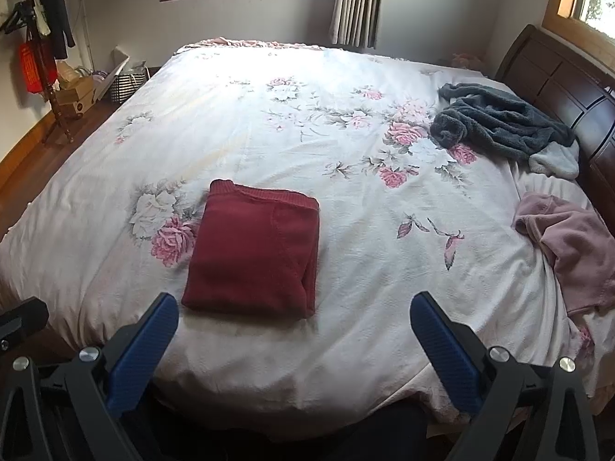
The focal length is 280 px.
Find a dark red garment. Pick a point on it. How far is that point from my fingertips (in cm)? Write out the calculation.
Where the fingertips would meet: at (298, 295), depth ≈ 12.9 cm
Dark red garment: at (255, 255), depth ≈ 51.1 cm
Ahead = object depth - fingertip depth = 51.1 - 12.9 = 38.2 cm
Right of the fingertips ≈ -7.6 cm
Down from the fingertips ≈ 3.2 cm
Total distance = √(ahead² + right² + down²) = √(38.2² + (-7.6)² + 3.2²) = 39.1 cm
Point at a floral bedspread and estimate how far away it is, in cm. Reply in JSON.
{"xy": [248, 123], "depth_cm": 90.8}
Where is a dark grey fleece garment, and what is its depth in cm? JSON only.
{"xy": [502, 125], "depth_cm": 80.9}
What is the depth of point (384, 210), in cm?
64.8
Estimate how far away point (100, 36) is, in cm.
174.8
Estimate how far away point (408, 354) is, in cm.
42.6
